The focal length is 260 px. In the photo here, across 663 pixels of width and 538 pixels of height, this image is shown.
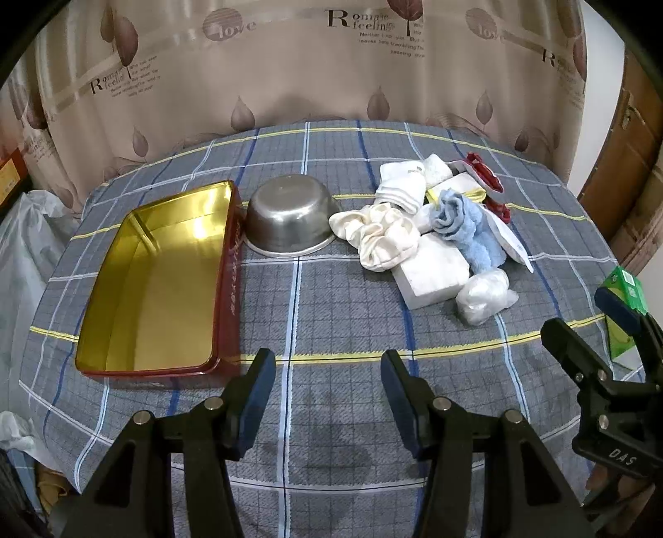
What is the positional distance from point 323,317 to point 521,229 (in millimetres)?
323

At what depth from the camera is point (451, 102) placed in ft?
1.33

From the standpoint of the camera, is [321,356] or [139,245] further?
[139,245]

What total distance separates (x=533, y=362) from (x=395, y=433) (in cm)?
15.9

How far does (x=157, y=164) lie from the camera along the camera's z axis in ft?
1.45

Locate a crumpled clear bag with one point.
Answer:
[483,296]

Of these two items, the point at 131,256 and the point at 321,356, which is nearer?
the point at 321,356

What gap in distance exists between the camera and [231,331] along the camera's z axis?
0.20m

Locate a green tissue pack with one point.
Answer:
(620,339)

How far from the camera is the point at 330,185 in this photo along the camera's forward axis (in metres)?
0.34

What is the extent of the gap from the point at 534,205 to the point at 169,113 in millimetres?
764

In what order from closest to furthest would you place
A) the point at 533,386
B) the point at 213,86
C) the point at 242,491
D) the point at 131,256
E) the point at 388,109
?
the point at 242,491, the point at 533,386, the point at 131,256, the point at 213,86, the point at 388,109

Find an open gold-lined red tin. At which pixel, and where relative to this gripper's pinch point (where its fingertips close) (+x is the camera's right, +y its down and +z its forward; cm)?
(162, 277), offset (-19.9, -4.4, 13.0)

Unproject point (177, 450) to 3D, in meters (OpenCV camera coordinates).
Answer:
(-0.051, 0.056, 0.062)

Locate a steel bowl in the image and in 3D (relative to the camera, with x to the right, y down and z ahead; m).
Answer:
[288, 219], at (-0.040, -0.068, 0.257)

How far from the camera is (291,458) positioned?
0.512 ft

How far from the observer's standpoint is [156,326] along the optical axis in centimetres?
22.5

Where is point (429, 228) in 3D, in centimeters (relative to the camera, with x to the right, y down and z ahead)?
(11.0, -6.2, 25.5)

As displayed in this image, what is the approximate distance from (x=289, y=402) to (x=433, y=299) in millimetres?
156

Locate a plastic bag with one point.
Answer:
(21, 244)

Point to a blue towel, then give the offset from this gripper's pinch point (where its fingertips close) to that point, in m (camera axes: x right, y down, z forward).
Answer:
[466,228], offset (0.137, -0.091, 0.087)

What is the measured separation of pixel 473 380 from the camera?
0.18m

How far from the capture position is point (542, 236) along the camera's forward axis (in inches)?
11.30
